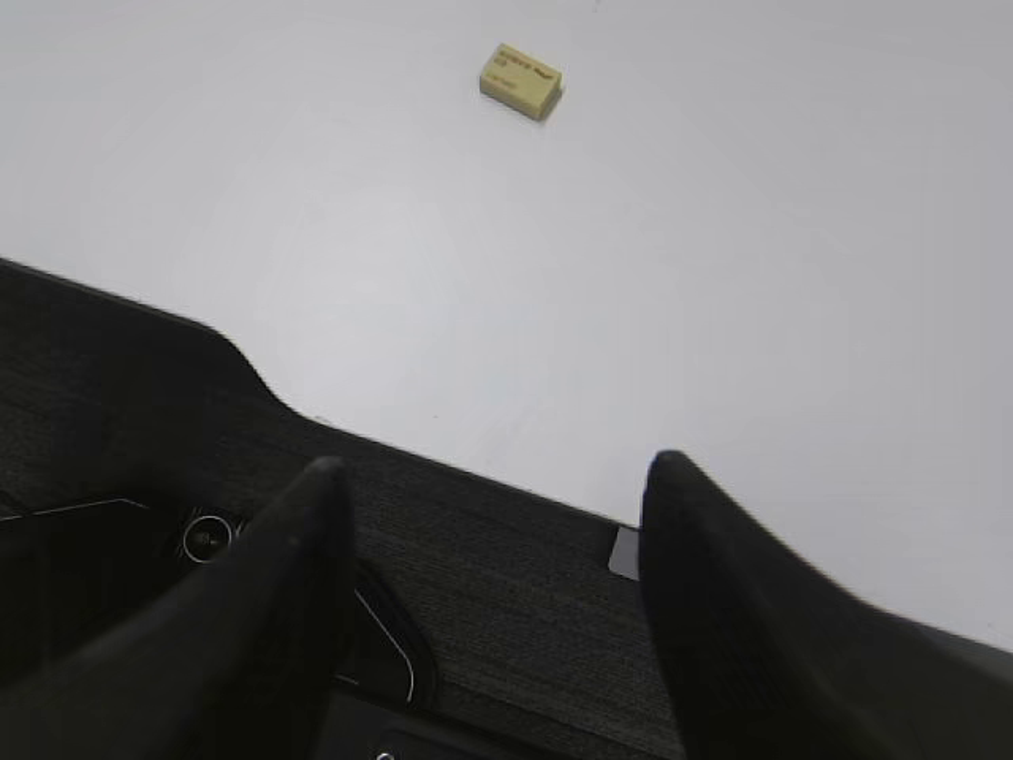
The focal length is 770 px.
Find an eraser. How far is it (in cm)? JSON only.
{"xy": [518, 79], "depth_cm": 34.8}
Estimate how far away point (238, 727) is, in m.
0.070
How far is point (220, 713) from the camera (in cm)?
6.6
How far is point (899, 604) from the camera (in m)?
0.303
